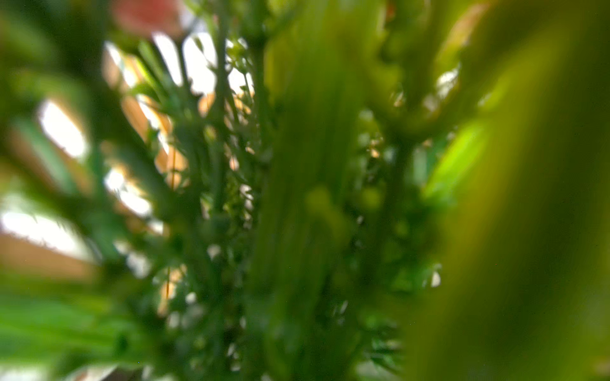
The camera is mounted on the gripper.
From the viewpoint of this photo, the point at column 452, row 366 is 53 millimeters away.
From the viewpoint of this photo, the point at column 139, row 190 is 78 millimeters away.
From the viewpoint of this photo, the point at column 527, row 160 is 35 millimeters away.
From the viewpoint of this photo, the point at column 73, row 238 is 98 millimeters away.
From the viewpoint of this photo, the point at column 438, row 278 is 72 millimeters away.
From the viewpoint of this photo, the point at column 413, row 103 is 56 millimeters away.
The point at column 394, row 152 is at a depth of 61 millimeters.
